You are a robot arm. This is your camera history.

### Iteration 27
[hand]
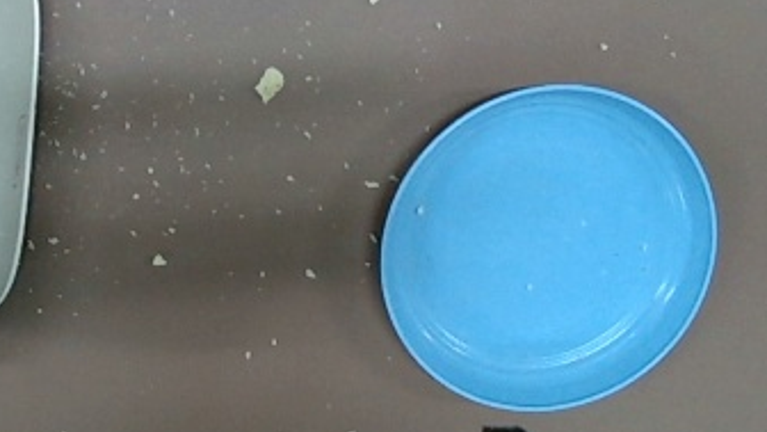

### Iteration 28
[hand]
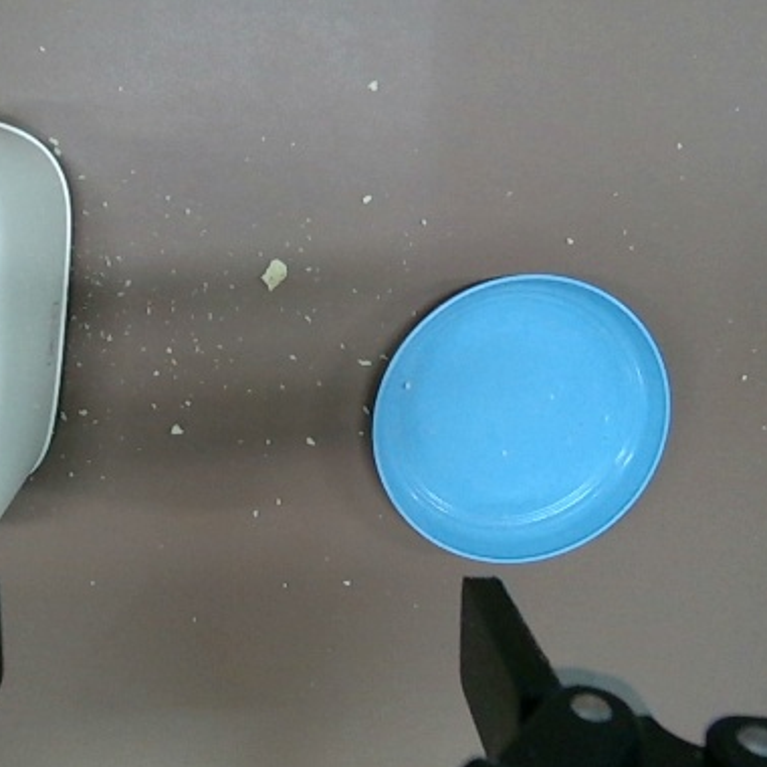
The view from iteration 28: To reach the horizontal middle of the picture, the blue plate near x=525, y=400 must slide left.
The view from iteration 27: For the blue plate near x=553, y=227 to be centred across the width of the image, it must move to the left.
